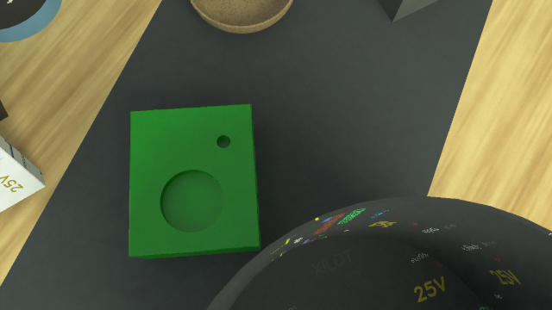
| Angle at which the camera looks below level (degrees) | 75 |
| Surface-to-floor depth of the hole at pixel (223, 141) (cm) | 0.7 |
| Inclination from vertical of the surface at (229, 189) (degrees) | 90 |
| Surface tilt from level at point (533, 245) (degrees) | 90 |
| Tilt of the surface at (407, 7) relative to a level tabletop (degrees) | 90 |
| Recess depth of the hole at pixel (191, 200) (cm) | 0.6 |
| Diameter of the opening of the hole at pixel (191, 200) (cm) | 3.3 |
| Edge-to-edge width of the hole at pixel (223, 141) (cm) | 0.7 |
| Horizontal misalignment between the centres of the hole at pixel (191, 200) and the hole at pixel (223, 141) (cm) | 3.6 |
